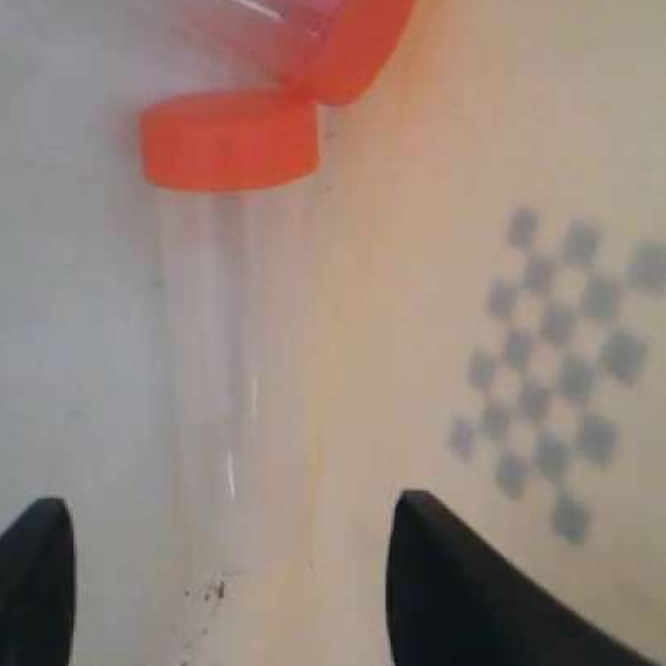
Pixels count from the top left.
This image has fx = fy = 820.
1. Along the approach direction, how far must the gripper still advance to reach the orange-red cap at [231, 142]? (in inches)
2.6 inches.
